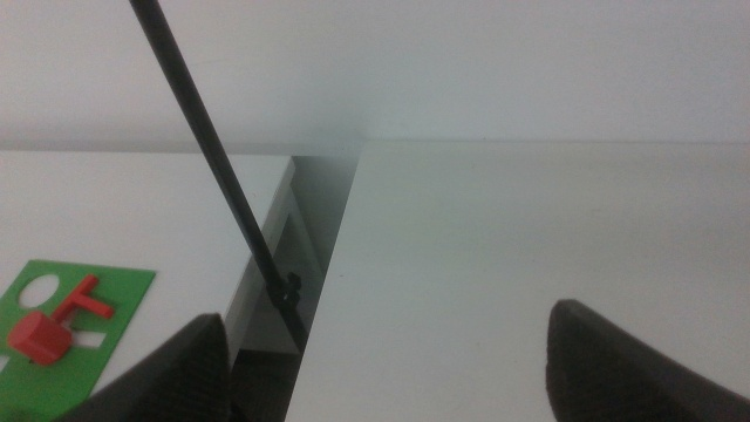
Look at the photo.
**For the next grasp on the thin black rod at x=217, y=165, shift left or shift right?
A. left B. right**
A

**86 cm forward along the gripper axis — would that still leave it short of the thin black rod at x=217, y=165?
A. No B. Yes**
A

